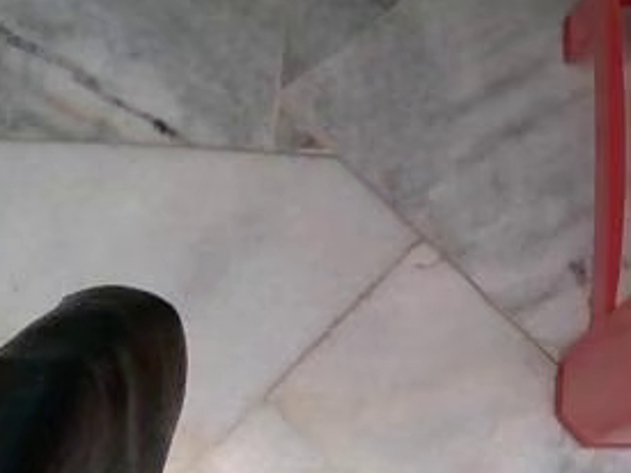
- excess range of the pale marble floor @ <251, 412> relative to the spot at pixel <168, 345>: 22.5 inches
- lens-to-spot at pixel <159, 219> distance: 28.2 inches
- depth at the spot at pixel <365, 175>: 27.5 inches
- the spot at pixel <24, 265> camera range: 28.5 inches
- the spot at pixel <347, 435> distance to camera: 25.8 inches
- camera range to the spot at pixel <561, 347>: 25.4 inches
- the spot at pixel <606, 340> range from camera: 20.2 inches
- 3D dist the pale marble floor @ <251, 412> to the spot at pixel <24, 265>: 8.2 inches
